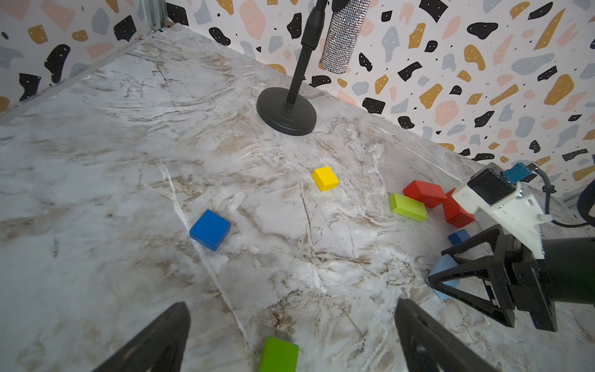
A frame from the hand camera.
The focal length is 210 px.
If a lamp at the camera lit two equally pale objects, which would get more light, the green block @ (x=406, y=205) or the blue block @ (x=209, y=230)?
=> The blue block.
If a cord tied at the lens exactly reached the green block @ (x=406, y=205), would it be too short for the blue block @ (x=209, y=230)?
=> No.
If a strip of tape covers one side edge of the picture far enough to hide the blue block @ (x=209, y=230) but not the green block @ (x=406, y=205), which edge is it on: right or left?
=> Left.
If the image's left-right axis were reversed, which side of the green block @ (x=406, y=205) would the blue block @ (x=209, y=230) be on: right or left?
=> Right.
